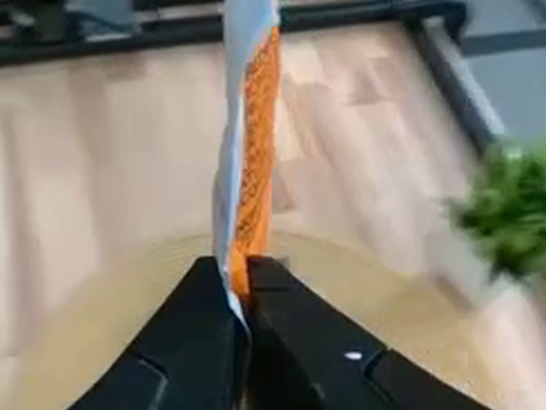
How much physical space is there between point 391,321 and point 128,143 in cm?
26.6

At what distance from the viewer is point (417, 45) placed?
0.764 m

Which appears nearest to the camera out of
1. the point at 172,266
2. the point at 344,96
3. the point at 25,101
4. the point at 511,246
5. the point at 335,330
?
the point at 335,330

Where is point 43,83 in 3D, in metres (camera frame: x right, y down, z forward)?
(-0.213, -0.112, 0.647)

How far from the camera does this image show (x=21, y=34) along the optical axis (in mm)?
648

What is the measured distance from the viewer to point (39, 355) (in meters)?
0.513

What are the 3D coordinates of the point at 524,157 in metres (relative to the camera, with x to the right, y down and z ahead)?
(0.172, -0.034, 0.526)

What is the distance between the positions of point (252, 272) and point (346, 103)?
619mm

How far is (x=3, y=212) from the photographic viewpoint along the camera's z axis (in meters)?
0.568

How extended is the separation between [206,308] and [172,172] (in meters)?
0.543

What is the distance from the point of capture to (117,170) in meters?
0.613

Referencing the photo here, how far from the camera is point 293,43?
737 mm

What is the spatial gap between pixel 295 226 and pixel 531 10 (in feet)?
6.035

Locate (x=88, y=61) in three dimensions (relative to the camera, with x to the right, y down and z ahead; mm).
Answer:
(-177, -138, 672)

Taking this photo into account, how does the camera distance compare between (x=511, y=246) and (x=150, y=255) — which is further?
(x=150, y=255)

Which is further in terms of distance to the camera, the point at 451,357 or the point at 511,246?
the point at 451,357

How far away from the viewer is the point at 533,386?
58.3 cm

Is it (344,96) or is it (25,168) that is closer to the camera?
(25,168)

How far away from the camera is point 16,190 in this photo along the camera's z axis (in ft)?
1.908

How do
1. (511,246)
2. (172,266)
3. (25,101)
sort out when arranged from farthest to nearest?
(25,101), (172,266), (511,246)

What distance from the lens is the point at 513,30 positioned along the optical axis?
2.134m

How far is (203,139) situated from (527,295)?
0.300 meters

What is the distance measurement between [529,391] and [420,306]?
99mm
